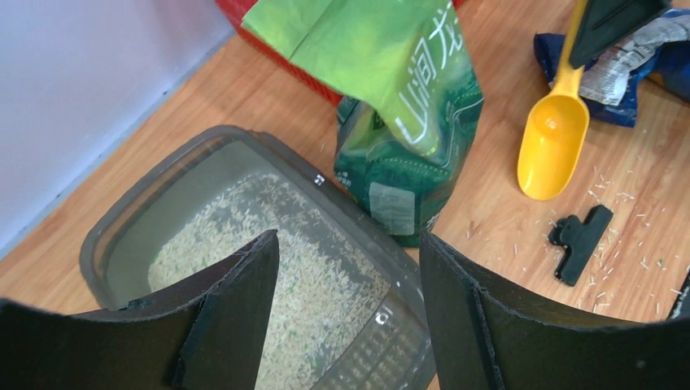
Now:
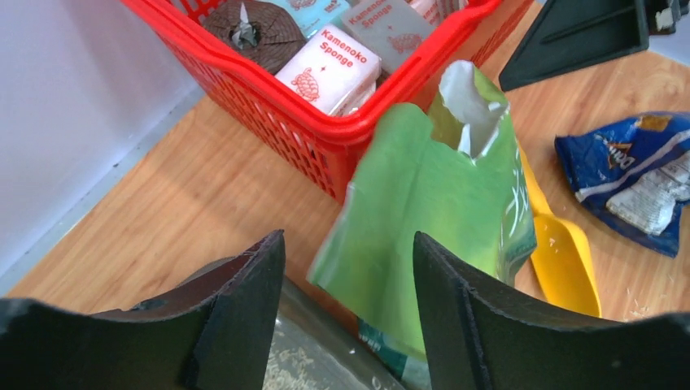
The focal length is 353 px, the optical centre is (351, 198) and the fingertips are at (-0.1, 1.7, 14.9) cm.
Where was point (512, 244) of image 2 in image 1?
[449, 81]
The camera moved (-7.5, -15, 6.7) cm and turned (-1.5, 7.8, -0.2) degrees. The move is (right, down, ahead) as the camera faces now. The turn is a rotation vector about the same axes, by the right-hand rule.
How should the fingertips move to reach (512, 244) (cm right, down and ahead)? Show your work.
Same point in image 1: (449, 81)
Lens distortion: small
Without the rotation = (449, 81) rotated by (1.5, -7.8, 0.2) degrees = (400, 74)
Shift in y = 74 − 244 = -170 px
Pixels from centre = 74 − 198 = -124 px
Depth = (focal length × move down − pixels from centre × move ahead) ÷ shift = (353 × (-15) − (-124) × 6.7) ÷ (-170) = (-5295 − (-830.8)) ÷ (-170) = -4464.2 ÷ (-170) = 26.3 cm
Right of the camera = (x − centre x) × depth ÷ focal length = (512 − 351) × 26.3 ÷ 353 = 12.0 cm
Down from the camera = (y − centre y) × depth ÷ focal length = (244 − 198) × 26.3 ÷ 353 = 3.4 cm
From the fingertips = (right, down, depth) − fingertips = (12.0, 3.4, 26.3) − (-0.1, 1.7, 14.9) = (12.1, 1.7, 11.4) cm
Is that point where the fingertips would close? no
